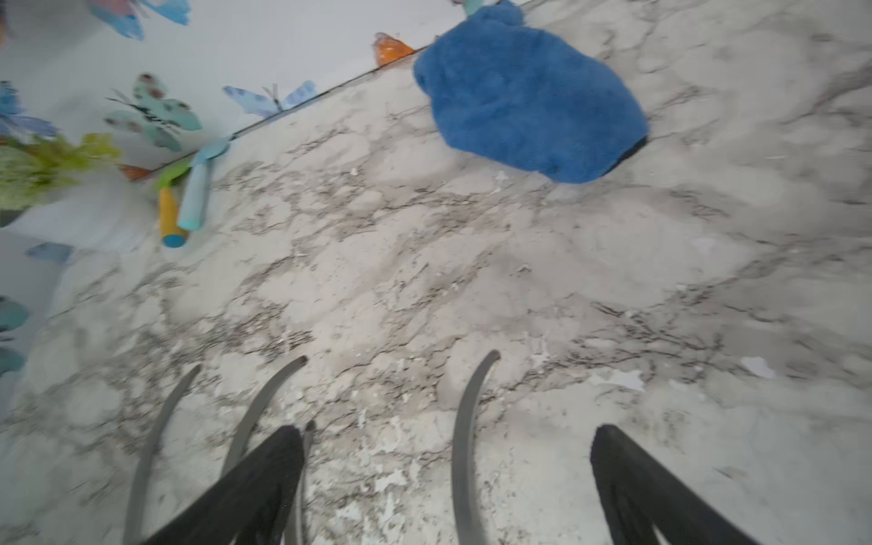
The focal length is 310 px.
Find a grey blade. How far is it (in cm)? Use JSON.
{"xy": [464, 498], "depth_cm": 21.5}
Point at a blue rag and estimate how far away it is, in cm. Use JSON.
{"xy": [531, 105], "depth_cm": 27.4}
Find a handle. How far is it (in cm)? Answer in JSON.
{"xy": [192, 214], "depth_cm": 42.5}
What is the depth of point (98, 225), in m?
0.418
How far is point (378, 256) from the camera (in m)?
0.311
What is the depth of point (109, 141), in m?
0.371
